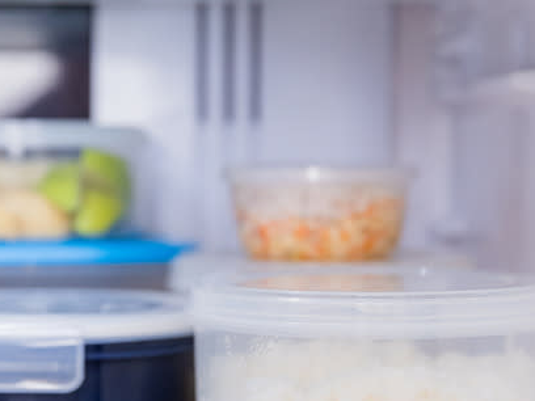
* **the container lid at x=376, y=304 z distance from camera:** 794 mm
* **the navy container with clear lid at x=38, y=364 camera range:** 863 mm
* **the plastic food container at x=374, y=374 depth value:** 792 mm
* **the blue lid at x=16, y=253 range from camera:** 1042 mm
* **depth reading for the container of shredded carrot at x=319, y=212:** 989 mm
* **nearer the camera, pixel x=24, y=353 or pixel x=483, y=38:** pixel x=24, y=353
